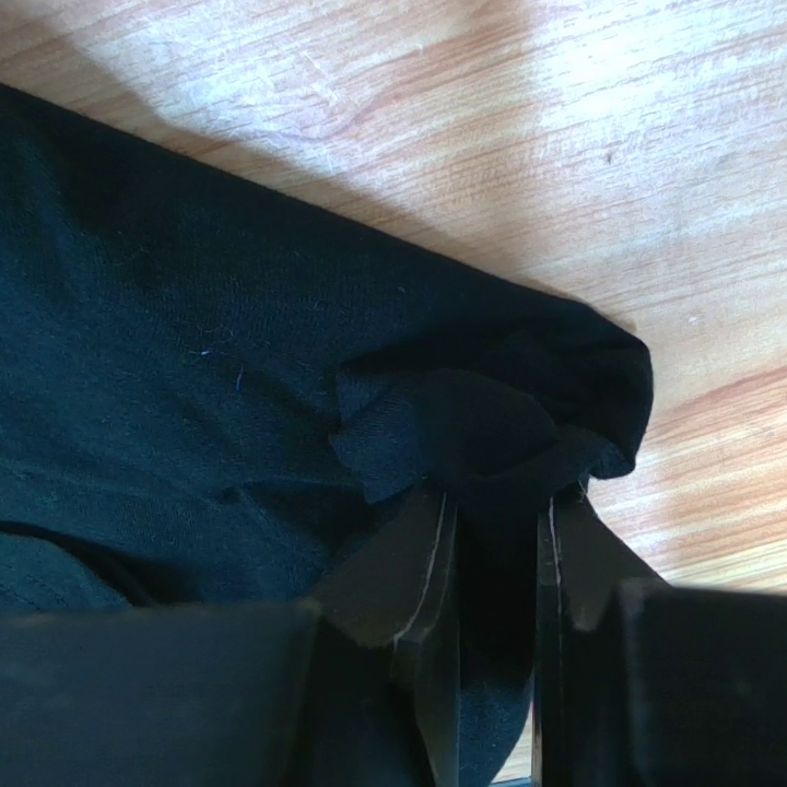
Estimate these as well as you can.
Q1. Is the dark cloth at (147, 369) within a radius of 10 centimetres around the gripper fingertips? (yes/no)
A1. Yes.

